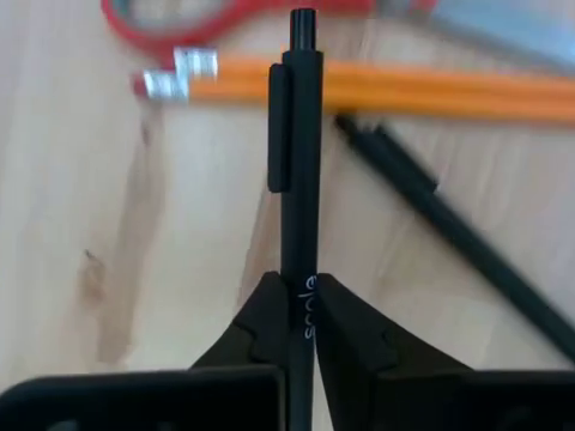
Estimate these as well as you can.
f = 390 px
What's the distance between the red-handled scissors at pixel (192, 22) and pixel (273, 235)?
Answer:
~78 millimetres
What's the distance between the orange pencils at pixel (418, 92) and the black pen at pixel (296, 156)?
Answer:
~67 millimetres
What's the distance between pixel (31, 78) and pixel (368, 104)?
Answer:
~119 millimetres
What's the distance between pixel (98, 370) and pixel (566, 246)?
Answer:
~179 millimetres
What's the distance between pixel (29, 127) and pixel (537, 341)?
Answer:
~201 millimetres
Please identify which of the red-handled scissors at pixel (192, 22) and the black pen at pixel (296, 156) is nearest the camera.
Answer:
the black pen
